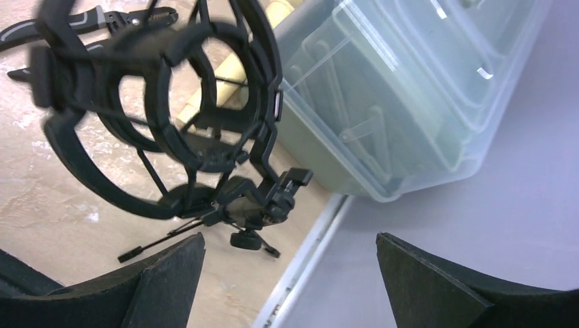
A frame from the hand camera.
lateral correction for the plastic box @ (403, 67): right
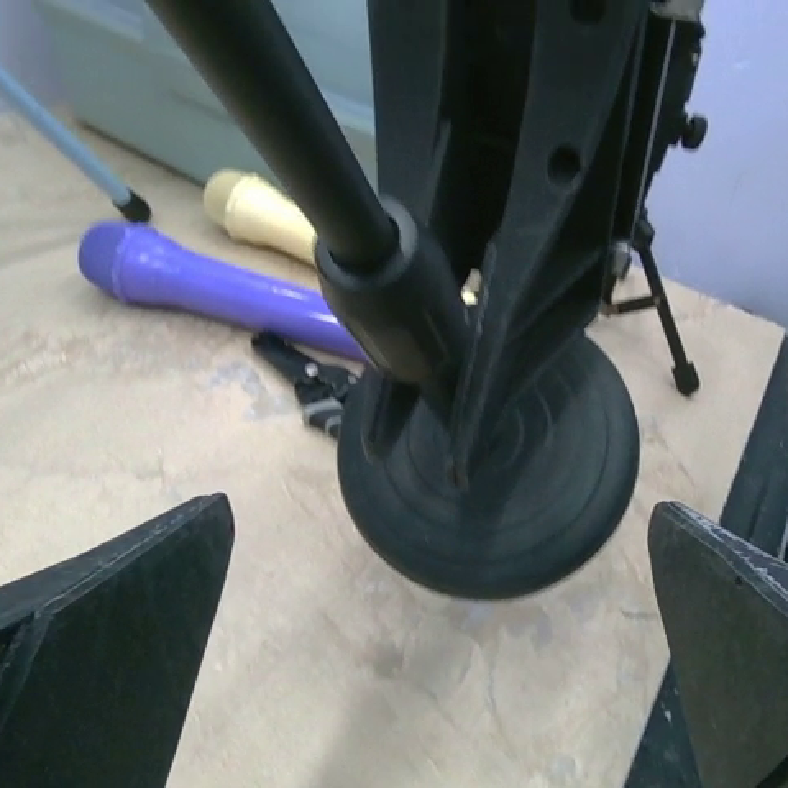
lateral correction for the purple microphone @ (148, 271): left
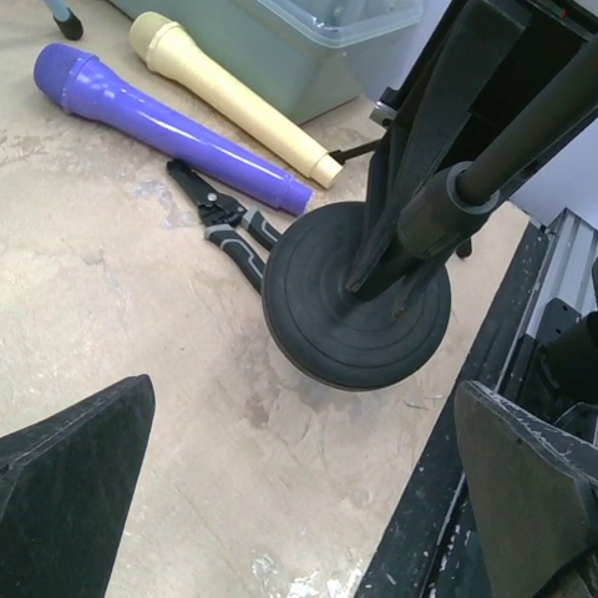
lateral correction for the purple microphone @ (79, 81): left
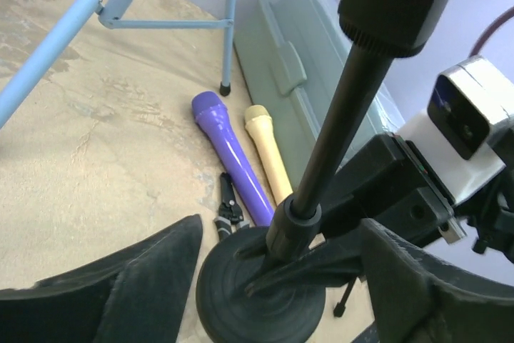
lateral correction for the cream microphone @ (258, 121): left
